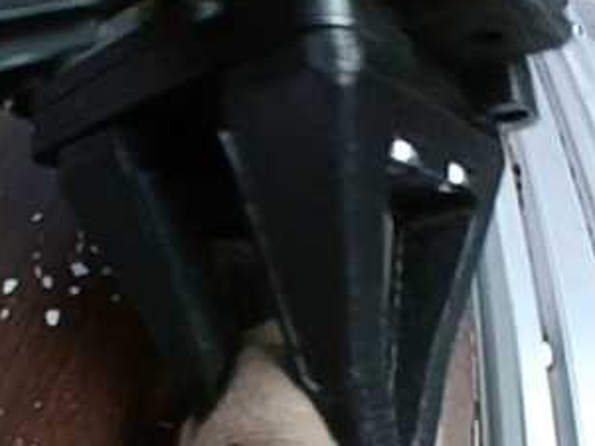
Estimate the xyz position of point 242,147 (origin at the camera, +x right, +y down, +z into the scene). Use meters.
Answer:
(-0.008, -0.011, 0.095)

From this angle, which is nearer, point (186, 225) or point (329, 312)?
point (329, 312)

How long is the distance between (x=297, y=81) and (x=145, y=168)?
37 millimetres

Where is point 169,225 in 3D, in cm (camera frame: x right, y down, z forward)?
(-2.2, 0.0, 11.2)

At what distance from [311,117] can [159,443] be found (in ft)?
0.252

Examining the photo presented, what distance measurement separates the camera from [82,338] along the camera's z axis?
0.138 m

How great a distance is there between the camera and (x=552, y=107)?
27.8 centimetres

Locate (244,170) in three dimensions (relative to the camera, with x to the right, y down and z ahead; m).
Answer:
(-0.008, -0.008, 0.095)

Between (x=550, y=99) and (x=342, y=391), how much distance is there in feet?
0.767

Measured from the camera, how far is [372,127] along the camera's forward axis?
3.49 inches

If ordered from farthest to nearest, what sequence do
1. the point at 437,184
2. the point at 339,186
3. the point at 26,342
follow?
1. the point at 26,342
2. the point at 437,184
3. the point at 339,186

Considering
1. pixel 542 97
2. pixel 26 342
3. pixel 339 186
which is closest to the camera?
pixel 339 186

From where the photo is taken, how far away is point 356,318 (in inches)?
3.61

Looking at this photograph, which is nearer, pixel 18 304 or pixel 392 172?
pixel 392 172

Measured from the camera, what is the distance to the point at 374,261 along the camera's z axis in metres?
0.092

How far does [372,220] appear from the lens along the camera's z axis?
0.092 m

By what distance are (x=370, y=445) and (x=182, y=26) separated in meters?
0.070

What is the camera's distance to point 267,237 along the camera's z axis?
9.5 cm

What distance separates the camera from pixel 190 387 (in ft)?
0.365

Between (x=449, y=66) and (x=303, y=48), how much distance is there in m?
0.037

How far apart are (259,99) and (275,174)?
0.035ft

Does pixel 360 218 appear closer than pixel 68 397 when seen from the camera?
Yes

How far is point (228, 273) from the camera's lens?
4.77 inches
